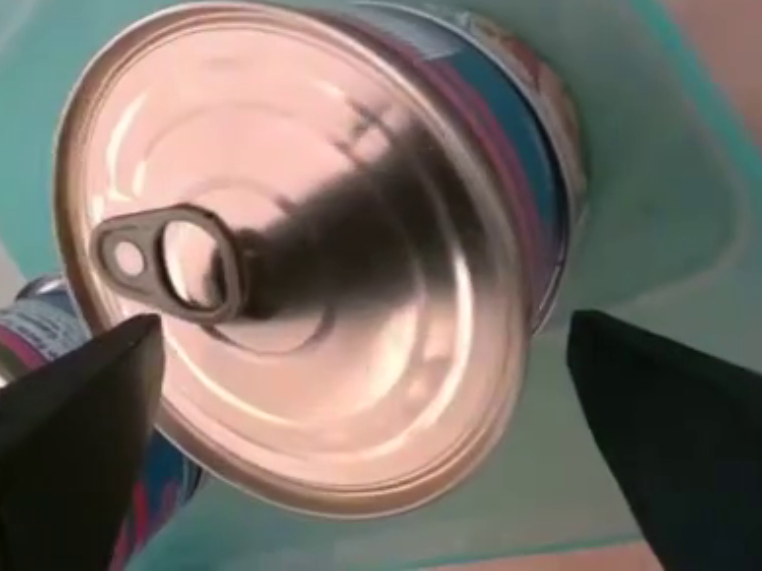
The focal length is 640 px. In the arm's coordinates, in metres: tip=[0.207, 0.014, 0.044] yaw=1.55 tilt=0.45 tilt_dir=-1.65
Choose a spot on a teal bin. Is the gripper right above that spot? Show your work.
Teal bin: pixel (658, 138)
Spot straight below the gripper: (456, 228)
Offset right in the picture ≈ 0.041 m
Offset up in the picture ≈ 0.027 m
Picture right, in the arm's axes = (cos(yaw), sin(yaw)) = (cos(1.55), sin(1.55)) = (0.021, 1.000)
Picture up, in the arm's axes = (-sin(yaw), cos(yaw)) = (-1.000, 0.021)
Move = offset right × picture right + offset up × picture up = 0.041 × (0.021, 1.000) + 0.027 × (-1.000, 0.021) = (-0.026, 0.042) m
New position = tip + move = (0.207, 0.014) + (-0.026, 0.042) = (0.181, 0.056) m
Length of the move = √((-0.026)² + 0.042²) = 0.049 m
Lined up (within 0.02 m)? 0.049 ≥ 0.02, so no
